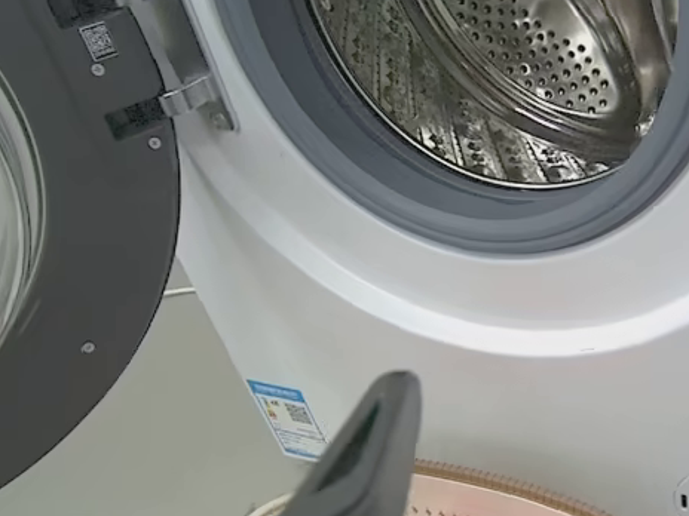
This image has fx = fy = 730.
far object pixel <663, 220> vs the door located at <119, 227>	The door located at <119, 227>.
pixel <205, 232> distance from the door located at <119, 227>	105 mm.
sensor-to-pixel <449, 365> distance	594 mm.
pixel <205, 232> distance from lens	667 mm.
less depth (pixel <208, 490> vs pixel <456, 475>)	Pixel <456, 475>.
direct distance pixel <299, 307>–pixel <449, 365>	141 mm.
